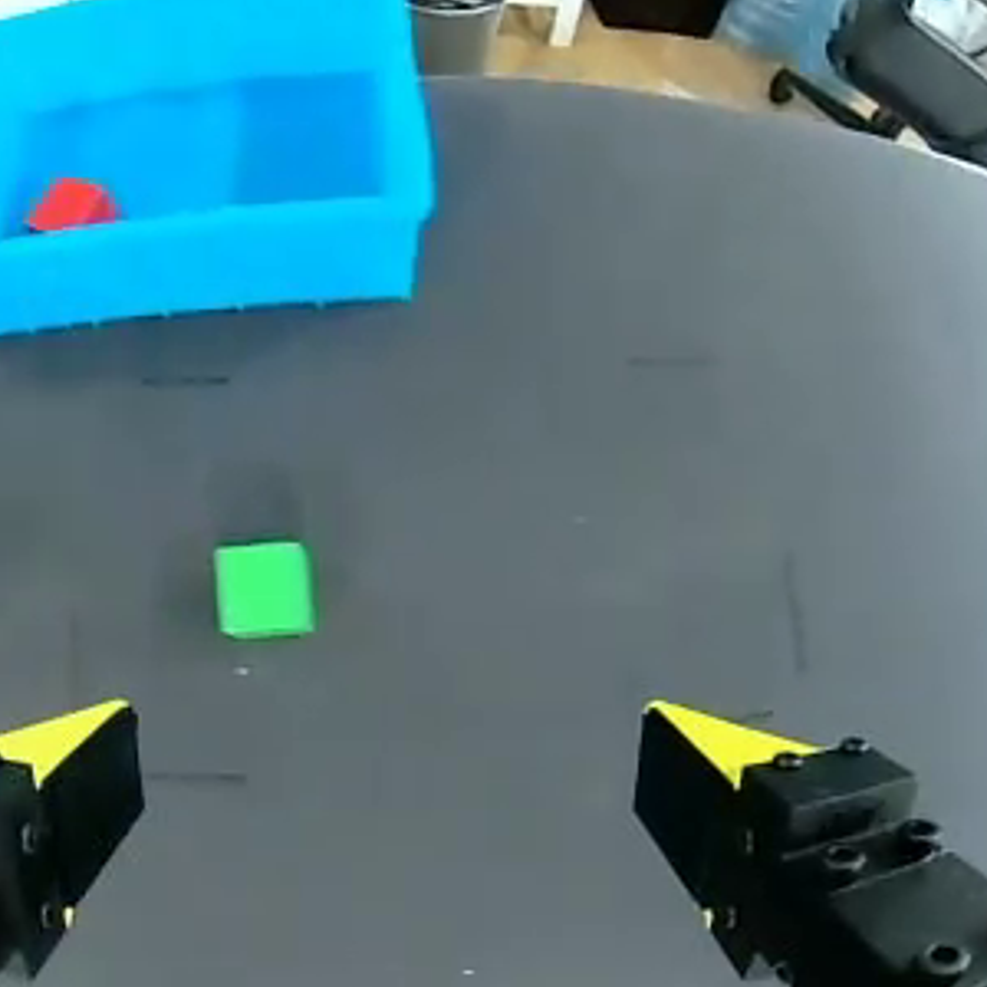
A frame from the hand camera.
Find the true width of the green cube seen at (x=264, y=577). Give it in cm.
3.2 cm or so.
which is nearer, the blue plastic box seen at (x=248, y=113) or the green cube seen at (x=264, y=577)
The green cube, I think.
